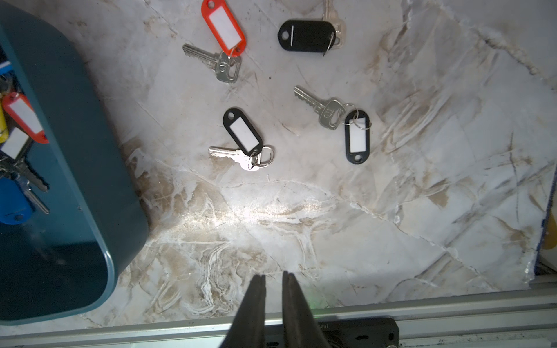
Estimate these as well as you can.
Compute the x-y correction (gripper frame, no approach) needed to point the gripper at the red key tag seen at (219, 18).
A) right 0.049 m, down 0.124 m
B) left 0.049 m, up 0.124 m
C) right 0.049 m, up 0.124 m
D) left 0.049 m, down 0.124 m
B
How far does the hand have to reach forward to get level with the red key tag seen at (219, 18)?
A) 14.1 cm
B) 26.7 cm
A
